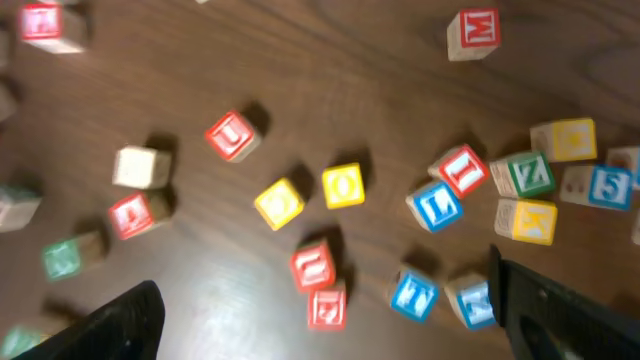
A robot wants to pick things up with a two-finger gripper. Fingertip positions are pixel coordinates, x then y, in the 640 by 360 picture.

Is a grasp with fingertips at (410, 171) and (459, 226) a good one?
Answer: Yes

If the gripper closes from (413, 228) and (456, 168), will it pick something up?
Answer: No

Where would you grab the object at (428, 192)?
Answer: [[413, 167], [467, 209]]

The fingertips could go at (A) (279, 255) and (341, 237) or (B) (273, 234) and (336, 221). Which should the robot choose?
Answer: A

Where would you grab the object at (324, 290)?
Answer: [[291, 288], [353, 271]]

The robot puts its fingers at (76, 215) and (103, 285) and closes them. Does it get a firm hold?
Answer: Yes

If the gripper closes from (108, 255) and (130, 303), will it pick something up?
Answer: No

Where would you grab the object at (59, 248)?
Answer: [[77, 227], [95, 275]]

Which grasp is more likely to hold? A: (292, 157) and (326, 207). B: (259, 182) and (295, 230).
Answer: B

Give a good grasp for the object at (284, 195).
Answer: [[260, 219], [308, 182]]

